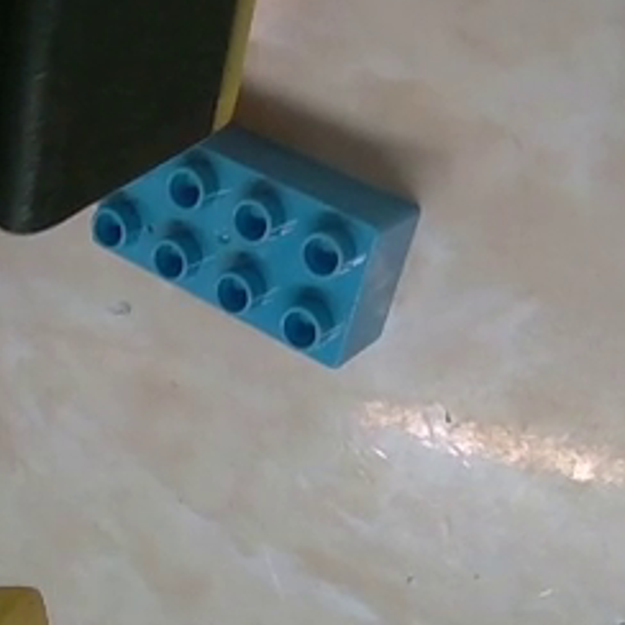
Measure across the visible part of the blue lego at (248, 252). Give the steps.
Real span ≈ 3.4 cm
Edge pixels: (220, 309), (297, 155)
Span in the image = √((297 - 220)² + (309 - 155)²) = 172 px
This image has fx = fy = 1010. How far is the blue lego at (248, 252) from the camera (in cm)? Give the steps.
Depth = focal length · real span / span in the image = 1010 · 3.4 / 172 = 20.0 cm
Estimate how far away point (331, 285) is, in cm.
19.4
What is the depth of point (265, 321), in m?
0.20
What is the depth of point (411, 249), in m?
0.21
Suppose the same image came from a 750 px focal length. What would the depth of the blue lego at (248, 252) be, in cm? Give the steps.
Depth = focal length · real span / span in the image = 750 · 3.4 / 172 = 14.8 cm
